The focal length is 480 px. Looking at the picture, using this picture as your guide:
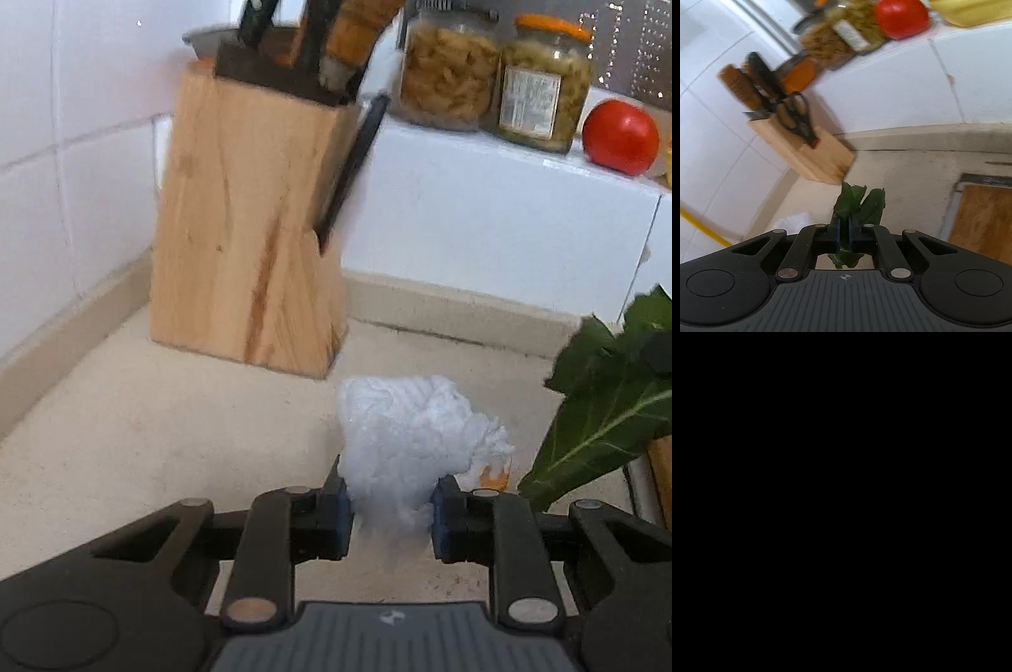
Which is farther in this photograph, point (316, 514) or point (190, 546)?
point (316, 514)

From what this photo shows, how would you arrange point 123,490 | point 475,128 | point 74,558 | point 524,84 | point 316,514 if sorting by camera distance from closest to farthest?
point 74,558, point 316,514, point 123,490, point 524,84, point 475,128

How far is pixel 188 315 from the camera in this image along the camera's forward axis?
0.358 meters

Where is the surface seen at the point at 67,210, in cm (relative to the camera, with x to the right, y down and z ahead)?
(-21.5, -9.9, 32.9)

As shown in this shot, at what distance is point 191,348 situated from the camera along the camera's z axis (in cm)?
37.5

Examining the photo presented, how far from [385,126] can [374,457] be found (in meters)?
0.315

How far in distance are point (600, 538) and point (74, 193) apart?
396 mm

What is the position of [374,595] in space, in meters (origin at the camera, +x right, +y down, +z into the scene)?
(0.016, 0.131, 0.217)

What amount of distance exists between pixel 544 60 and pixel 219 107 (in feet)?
0.829

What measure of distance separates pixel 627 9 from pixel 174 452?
559 millimetres

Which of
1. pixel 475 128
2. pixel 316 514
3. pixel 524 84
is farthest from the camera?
pixel 475 128

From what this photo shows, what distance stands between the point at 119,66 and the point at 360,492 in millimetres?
389

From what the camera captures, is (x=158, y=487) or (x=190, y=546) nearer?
(x=190, y=546)

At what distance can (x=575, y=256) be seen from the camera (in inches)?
14.10

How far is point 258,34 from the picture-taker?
26.3cm

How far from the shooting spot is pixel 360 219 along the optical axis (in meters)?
0.398

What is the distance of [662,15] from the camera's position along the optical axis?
317 mm

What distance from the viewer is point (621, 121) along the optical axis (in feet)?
1.010

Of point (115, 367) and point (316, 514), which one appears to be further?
point (115, 367)

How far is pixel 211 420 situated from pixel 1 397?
0.161 metres

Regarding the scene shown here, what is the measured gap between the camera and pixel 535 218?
35.4cm

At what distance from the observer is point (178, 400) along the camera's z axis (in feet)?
1.089

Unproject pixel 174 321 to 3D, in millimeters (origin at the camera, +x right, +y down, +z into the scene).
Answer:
(-128, -12, 365)
